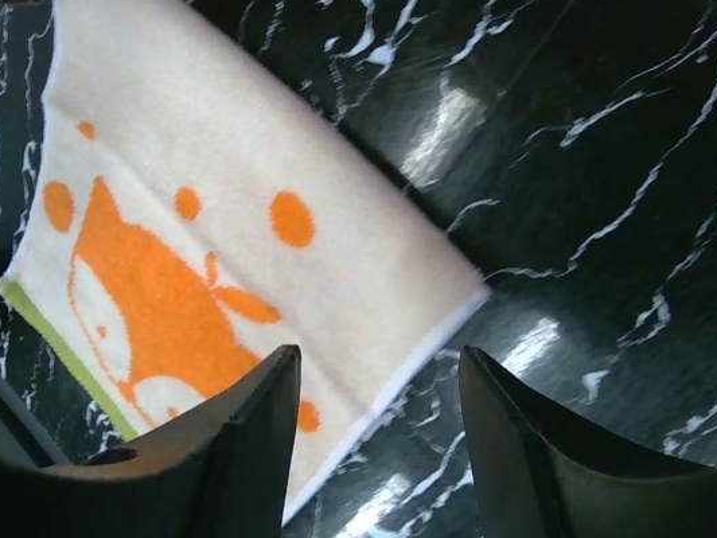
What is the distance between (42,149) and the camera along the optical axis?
0.328 meters

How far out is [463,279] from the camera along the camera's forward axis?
20.2cm

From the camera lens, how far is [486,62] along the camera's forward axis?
18.6 cm

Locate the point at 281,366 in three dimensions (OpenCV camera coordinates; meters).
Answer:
(-0.018, 0.023, 0.124)

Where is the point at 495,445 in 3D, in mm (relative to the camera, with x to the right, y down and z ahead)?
(27, 35, 101)

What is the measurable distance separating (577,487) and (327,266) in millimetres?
175

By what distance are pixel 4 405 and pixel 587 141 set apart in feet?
1.505

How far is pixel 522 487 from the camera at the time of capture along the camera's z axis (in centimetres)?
8.2

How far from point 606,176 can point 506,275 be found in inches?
1.93

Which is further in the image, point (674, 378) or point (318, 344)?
point (318, 344)

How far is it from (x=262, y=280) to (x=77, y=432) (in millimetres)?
229

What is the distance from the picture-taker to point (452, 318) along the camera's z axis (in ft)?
0.654

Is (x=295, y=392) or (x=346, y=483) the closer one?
(x=295, y=392)

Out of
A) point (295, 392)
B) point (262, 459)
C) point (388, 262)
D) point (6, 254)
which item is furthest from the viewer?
point (6, 254)

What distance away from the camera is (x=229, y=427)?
8.8 centimetres

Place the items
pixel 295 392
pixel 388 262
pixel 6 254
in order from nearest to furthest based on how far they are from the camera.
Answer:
pixel 295 392, pixel 388 262, pixel 6 254

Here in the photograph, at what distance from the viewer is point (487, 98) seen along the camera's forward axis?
0.617 ft

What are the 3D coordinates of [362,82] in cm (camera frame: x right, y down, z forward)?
(0.2, -7.4, 21.2)

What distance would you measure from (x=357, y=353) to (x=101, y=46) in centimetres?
19.5

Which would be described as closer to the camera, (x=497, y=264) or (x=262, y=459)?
(x=262, y=459)

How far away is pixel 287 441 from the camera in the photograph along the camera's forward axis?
13.0cm

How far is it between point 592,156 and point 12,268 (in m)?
0.356

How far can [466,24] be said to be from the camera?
18.7cm
